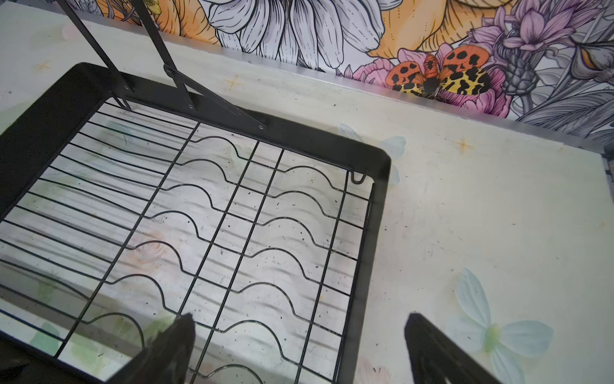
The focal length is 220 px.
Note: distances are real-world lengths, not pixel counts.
How distant is pixel [422, 85] from pixel [388, 241]? The direct distance between pixel [388, 241] and pixel [422, 85] works out to 27.2 cm.
Give me the range from the camera to pixel [422, 85]. Pixel [422, 85] has a depth from the camera of 36.6 cm.
Depth difference? pixel [235, 93] vs. pixel [238, 136]. Pixel [235, 93] sits deeper in the scene than pixel [238, 136], by 6.3 cm.
Can you tell how far pixel [388, 241] is from the camera? Pixel [388, 241] is at a depth of 26.7 cm.
Work out how far pixel [145, 193] is from the camera's viewpoint. Seen from the camera, pixel [145, 193] lies at a depth of 27.7 cm.
Camera-wise, pixel [381, 35] or pixel [266, 303], which is closer? Between pixel [381, 35] and pixel [266, 303], the lens is nearest to pixel [266, 303].
Straight-line distance, pixel [381, 35] to pixel [145, 193]? The distance of pixel [381, 35] from pixel [145, 193] is about 39.4 cm.
